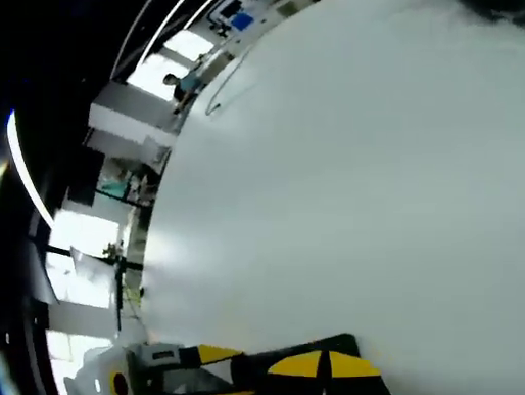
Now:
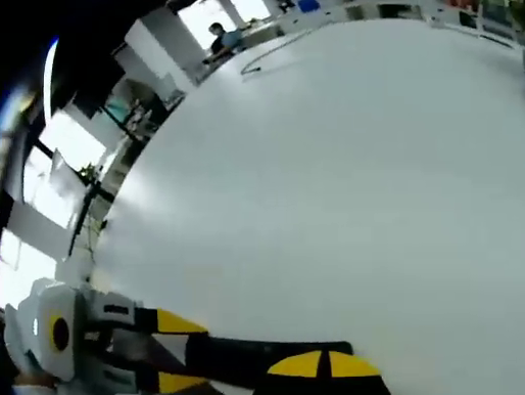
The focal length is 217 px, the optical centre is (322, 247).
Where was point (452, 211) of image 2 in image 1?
[420, 170]
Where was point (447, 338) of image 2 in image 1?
[448, 303]
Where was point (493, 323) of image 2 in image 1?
[497, 275]
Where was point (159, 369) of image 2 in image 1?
[211, 393]
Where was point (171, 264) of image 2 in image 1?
[204, 305]
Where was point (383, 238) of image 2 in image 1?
[360, 224]
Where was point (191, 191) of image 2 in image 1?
[201, 237]
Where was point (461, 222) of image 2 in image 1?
[432, 179]
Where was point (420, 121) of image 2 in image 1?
[367, 93]
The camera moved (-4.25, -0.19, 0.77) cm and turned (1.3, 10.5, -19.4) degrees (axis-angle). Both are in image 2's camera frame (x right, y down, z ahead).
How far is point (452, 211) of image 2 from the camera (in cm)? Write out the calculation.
Match in image 1: (420, 170)
Lens distortion: too large to triangulate
Depth ≈ 14.6 cm
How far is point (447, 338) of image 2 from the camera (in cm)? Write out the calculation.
Match in image 1: (448, 303)
Lens distortion: too large to triangulate
Depth ≈ 11.6 cm
